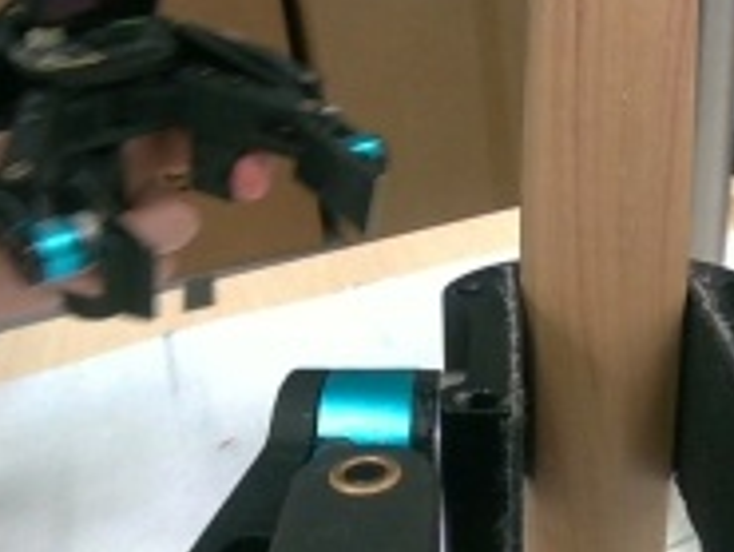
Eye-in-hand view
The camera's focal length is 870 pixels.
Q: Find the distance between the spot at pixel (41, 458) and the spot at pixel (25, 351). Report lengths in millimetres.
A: approx. 143 millimetres
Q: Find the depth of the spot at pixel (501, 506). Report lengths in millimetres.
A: approx. 75 millimetres
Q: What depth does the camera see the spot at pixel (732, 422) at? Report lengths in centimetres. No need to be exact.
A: approx. 8 centimetres
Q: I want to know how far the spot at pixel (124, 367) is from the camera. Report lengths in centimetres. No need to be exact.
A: approx. 54 centimetres
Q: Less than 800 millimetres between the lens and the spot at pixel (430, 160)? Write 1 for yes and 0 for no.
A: 0
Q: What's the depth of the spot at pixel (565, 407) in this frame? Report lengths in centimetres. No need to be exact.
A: approx. 9 centimetres
